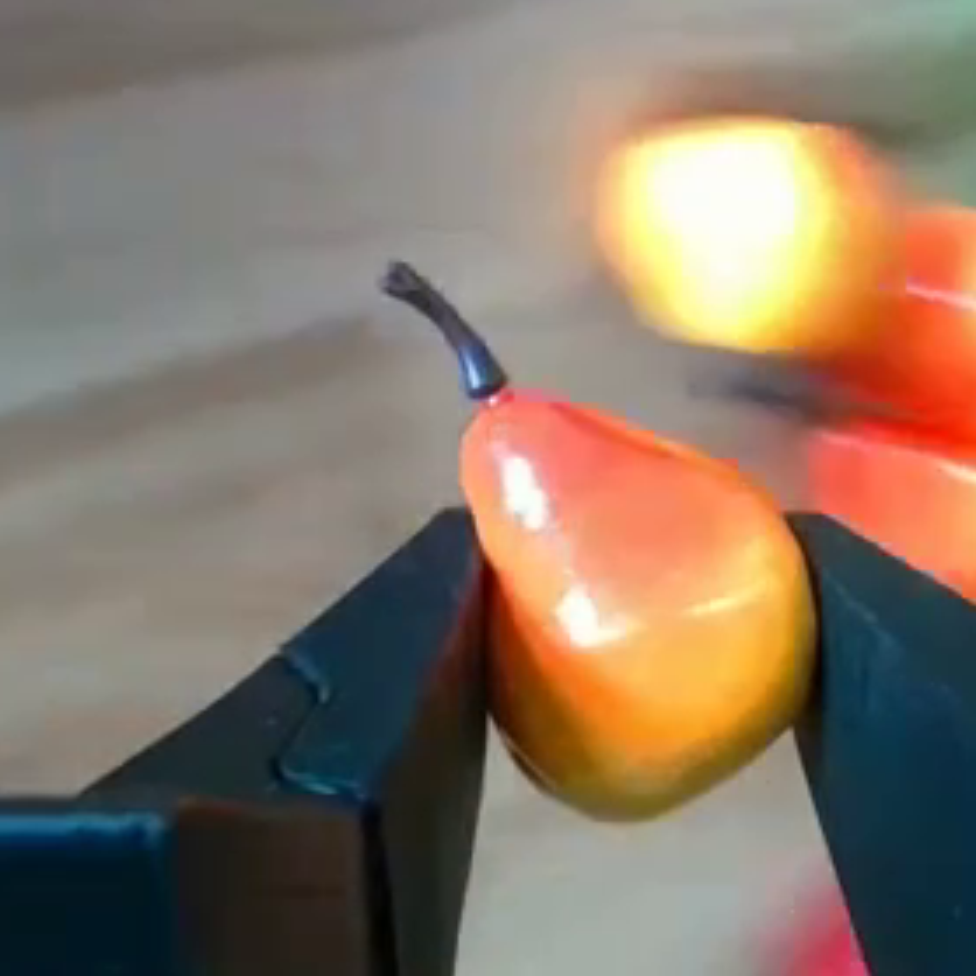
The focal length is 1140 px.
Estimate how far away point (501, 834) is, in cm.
19.2
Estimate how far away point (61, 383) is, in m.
0.134
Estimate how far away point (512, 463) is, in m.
0.090
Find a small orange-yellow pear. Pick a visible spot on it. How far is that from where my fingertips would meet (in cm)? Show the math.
Where the fingertips would meet: at (626, 568), depth ≈ 11.0 cm
Small orange-yellow pear: at (627, 599), depth ≈ 8.4 cm
Forward = object depth - fingertip depth = 8.4 - 11.0 = -2.6 cm
Right of the fingertips ≈ -0.2 cm
Down from the fingertips ≈ -0.2 cm
Total distance = √(forward² + right² + down²) = √((-2.6)² + (-0.2)² + (-0.2)²) = 2.6 cm
